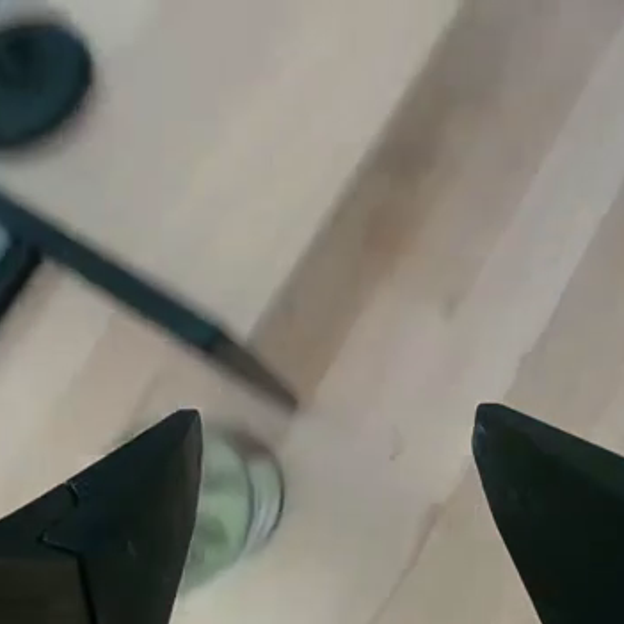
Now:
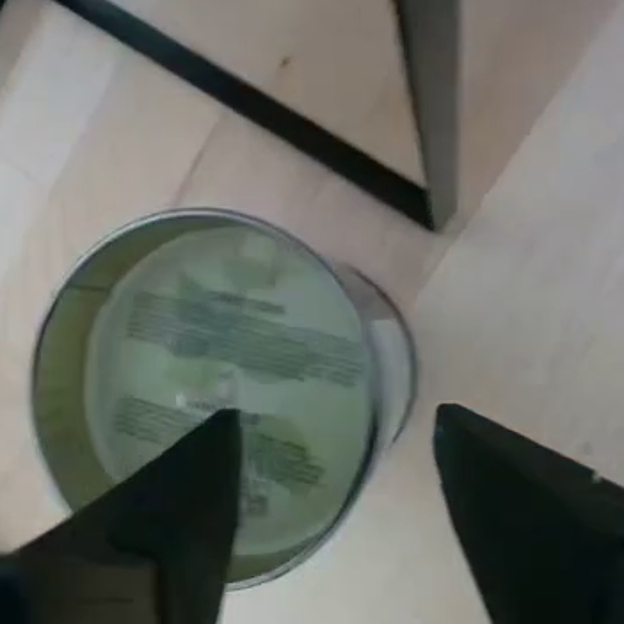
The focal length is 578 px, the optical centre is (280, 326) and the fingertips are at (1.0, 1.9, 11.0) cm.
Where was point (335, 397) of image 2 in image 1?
[232, 502]
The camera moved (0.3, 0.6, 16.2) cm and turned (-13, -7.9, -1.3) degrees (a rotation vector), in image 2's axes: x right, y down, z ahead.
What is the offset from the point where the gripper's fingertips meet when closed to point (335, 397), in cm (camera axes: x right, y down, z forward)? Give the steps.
Match in image 1: (232, 502)
Lens distortion: small, but the shift is too small to rely on once the turn is undone
Depth by eye ≈ 11.7 cm
Right of the camera = (x - centre x) · depth / focal length = (335 - 280) · 11.7 / 578 = 1.1 cm
Down from the camera = (y - centre y) · depth / focal length = (397 - 326) · 11.7 / 578 = 1.4 cm
From the fingertips = (right, down, depth) - fingertips = (1.1, 1.4, 11.7) - (1.0, 1.9, 11.0) = (0.1, -0.5, 0.7) cm
Between the fingers? maybe
